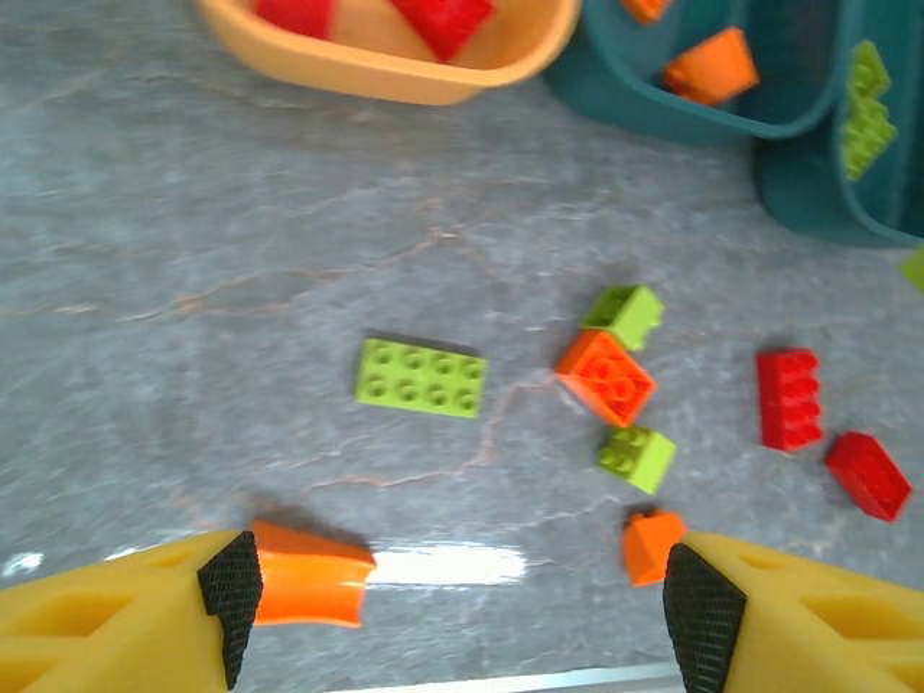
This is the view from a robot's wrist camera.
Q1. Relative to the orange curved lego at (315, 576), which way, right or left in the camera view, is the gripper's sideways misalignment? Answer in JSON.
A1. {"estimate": "right"}

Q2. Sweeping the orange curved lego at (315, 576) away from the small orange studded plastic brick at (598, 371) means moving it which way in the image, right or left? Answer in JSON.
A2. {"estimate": "left"}

